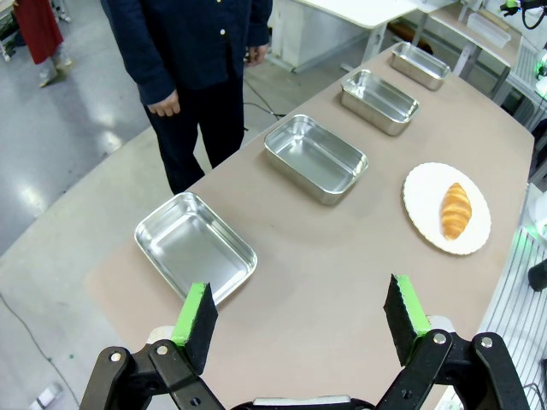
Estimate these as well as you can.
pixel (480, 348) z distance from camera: 0.08 metres.
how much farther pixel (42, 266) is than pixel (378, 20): 0.28 metres.
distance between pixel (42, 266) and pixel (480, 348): 1.84 metres.
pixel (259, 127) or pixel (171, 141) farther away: Pixel (259, 127).
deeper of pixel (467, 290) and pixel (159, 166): Pixel (159, 166).
